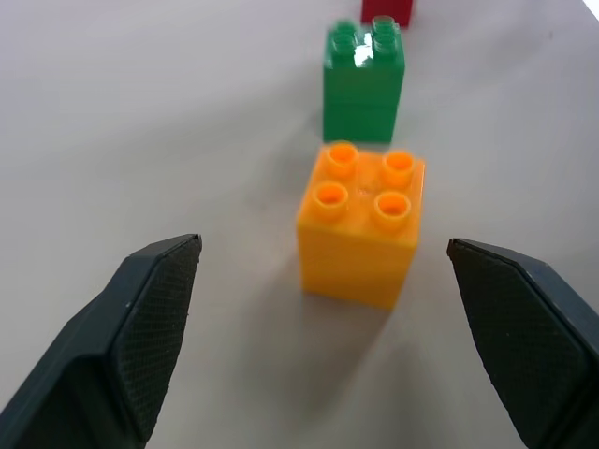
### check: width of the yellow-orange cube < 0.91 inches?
no

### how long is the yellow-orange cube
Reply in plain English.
That's around 1.9 inches.

